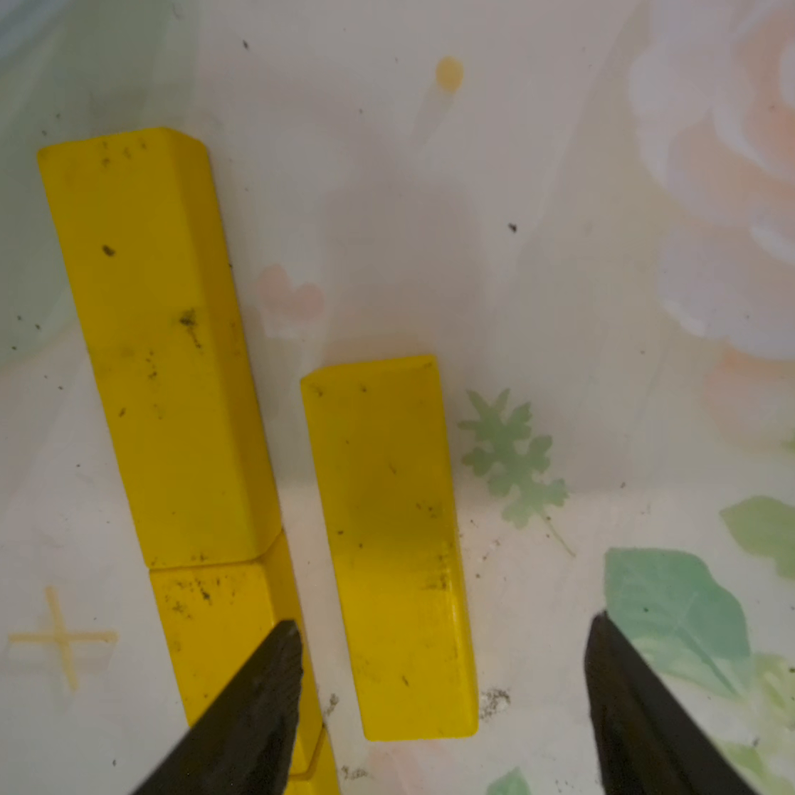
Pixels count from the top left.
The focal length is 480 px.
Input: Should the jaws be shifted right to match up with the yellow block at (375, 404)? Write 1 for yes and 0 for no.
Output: 0
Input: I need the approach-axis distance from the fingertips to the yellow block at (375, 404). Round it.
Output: approximately 0.03 metres
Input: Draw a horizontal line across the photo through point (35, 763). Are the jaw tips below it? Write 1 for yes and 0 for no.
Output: 0
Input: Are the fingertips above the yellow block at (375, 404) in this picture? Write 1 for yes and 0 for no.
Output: 0
